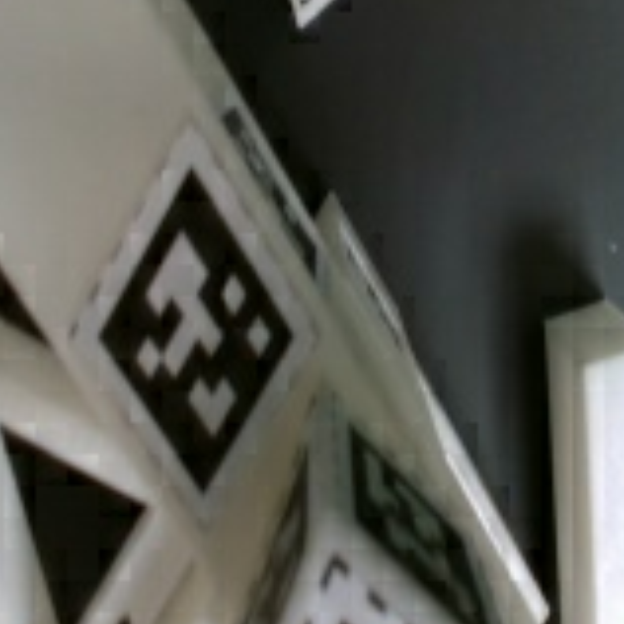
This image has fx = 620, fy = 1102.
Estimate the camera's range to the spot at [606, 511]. The spot at [606, 511] sits about 172 mm away.
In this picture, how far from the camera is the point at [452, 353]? Looks like 199 mm.
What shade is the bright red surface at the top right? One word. Black
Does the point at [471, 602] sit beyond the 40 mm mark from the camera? yes
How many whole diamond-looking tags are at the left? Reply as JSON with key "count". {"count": 1}
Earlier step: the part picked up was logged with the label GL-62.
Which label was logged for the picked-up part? GL-62
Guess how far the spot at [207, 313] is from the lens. That's 93 mm.
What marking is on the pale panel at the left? a black and white square-code tag
